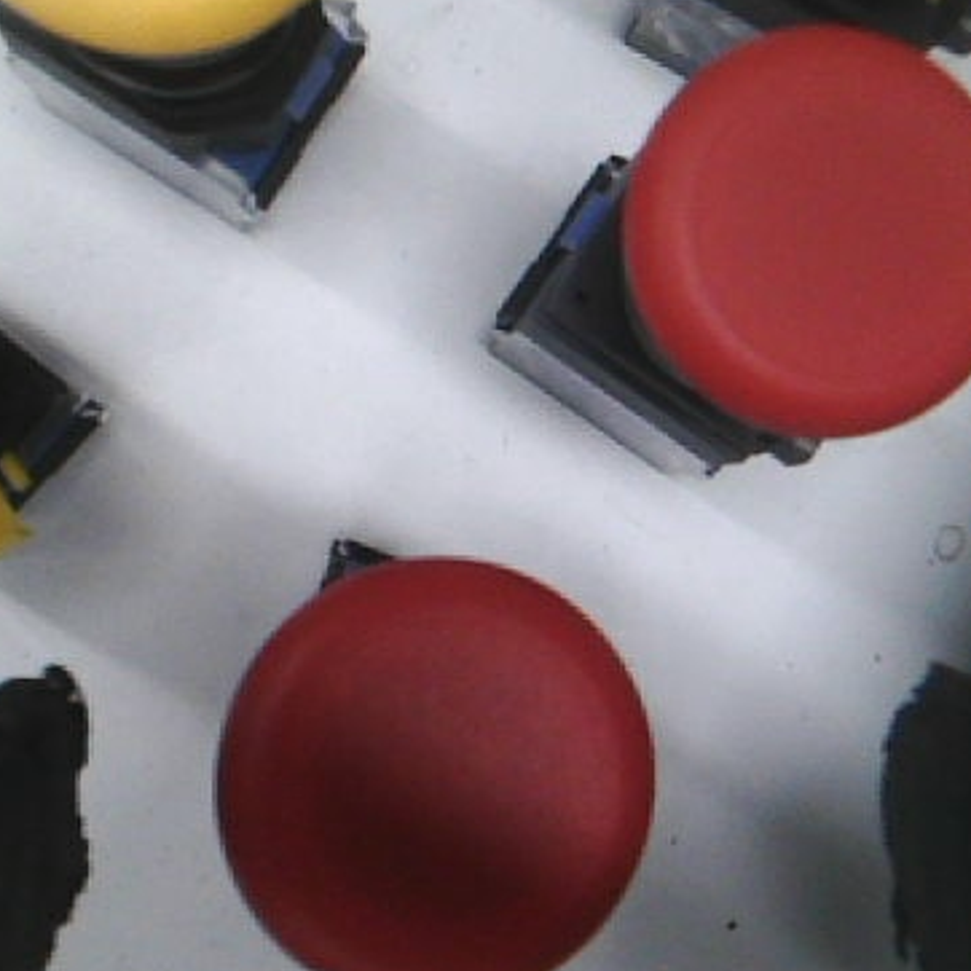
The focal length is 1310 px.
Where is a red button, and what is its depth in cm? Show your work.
Pixel: (433, 776)
Opposite edges: (218, 781), (653, 781)
Size in the image = 653 - 218 = 435 px
True size ≈ 3.8 cm
Distance from the camera = focal length * true size / size in the image = 1310 * 3.8 / 435 = 11.4 cm
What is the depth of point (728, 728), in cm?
19.5
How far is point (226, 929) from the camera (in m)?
0.182
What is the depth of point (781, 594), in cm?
19.7
